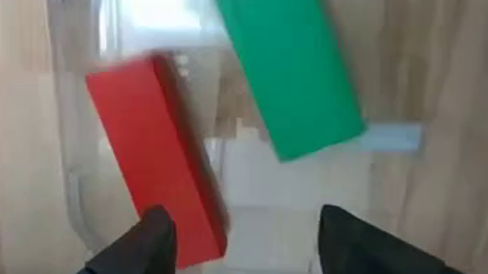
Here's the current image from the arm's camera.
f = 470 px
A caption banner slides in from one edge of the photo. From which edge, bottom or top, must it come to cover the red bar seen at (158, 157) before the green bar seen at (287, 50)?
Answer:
Bottom.
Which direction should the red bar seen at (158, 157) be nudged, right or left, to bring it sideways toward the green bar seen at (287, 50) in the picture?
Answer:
Right.
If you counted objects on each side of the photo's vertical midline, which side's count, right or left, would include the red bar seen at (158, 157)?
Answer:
Left.
